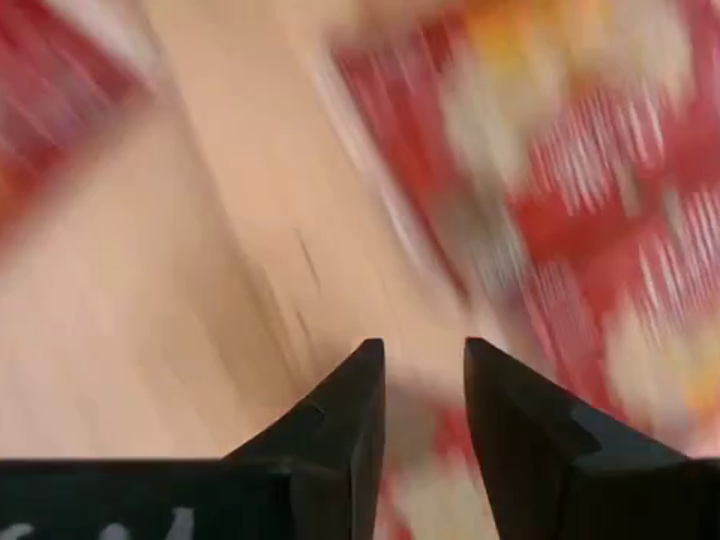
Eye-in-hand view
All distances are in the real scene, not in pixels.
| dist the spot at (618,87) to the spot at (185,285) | 7in |
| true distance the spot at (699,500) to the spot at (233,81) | 7in |
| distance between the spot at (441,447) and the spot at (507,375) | 4in |
